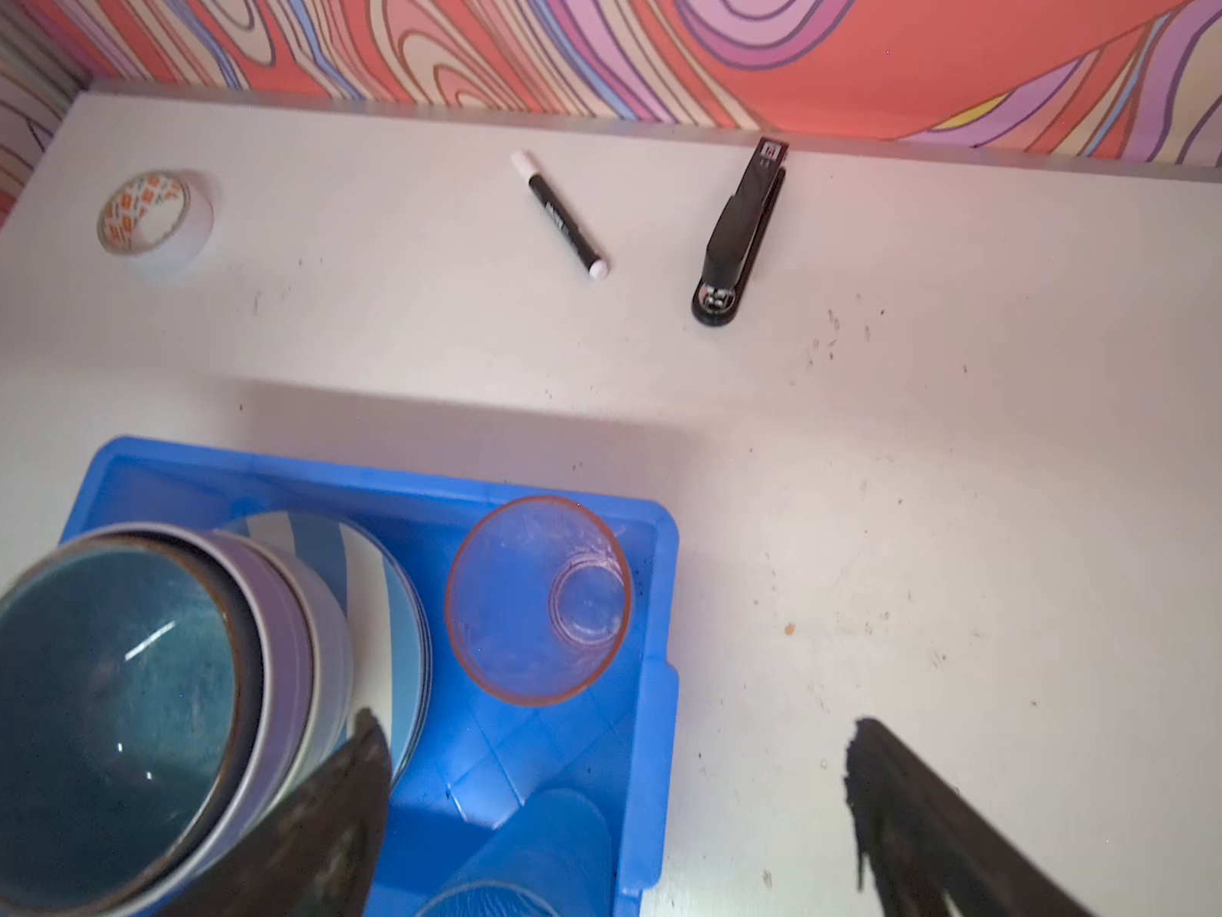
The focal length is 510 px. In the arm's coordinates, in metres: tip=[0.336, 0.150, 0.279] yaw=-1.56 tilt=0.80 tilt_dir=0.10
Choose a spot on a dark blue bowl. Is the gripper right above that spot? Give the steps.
Dark blue bowl: at (91, 715)
Where the gripper would land: (648, 683)
Offset right in the picture ~ -0.286 m
Offset up in the picture ~ -0.013 m
Picture right, in the arm's axes = (cos(yaw), sin(yaw)) = (cos(-1.56), sin(-1.56)) = (0.011, -1.000)
Picture up, in the arm's axes = (-sin(yaw), cos(yaw)) = (1.000, 0.011)
Move = offset right * picture right + offset up * picture up = -0.286 * (0.011, -1.000) + (-0.013) * (1.000, 0.011) = (-0.016, 0.286) m
Target = tip + move = (0.336, 0.150) + (-0.016, 0.286) = (0.320, 0.436) m
Length of the move = sqrt((-0.016)**2 + 0.286**2) = 0.286 m
Lined up (within 0.02 m)? 0.286 >= 0.02, so no
